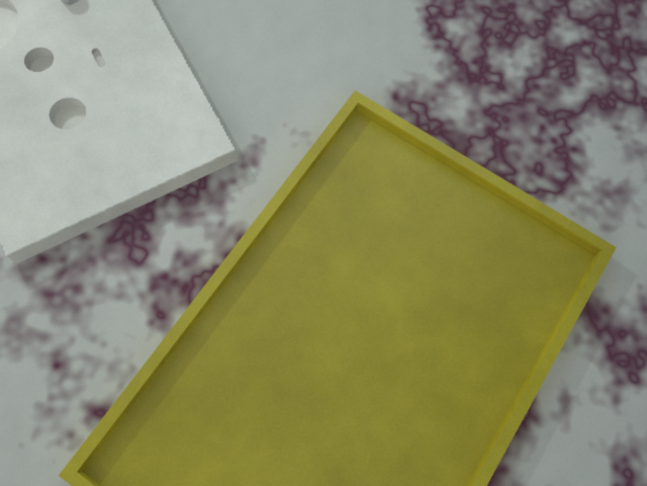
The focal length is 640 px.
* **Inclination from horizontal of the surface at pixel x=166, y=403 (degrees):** 0 degrees
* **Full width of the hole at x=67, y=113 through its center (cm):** 2 cm
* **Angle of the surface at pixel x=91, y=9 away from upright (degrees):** 90 degrees
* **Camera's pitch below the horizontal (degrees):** 71 degrees
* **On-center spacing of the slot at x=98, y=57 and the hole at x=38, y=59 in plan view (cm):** 3 cm
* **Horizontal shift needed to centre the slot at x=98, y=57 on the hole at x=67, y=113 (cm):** 4 cm
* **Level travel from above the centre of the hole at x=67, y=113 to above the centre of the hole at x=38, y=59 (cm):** 4 cm
